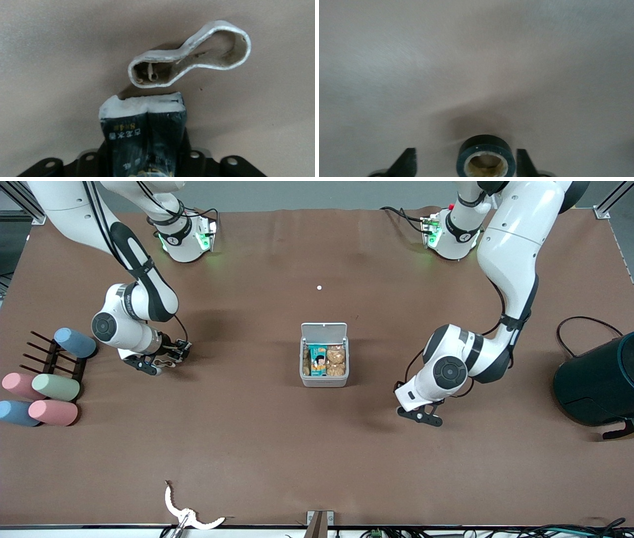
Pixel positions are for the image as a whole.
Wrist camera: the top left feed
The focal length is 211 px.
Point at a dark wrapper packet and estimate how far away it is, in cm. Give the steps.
Location: (145, 128)
Opposite edges: (107, 144), (181, 141)
Size in the image = sqrt((181 - 107)^2 + (144 - 141)^2) = 74 px
Actual size: about 4.2 cm
Depth = focal length * actual size / size in the image = 211 * 4.2 / 74 = 12.0 cm
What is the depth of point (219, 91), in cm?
14.2
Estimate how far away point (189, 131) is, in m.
0.153
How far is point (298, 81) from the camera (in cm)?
13.9
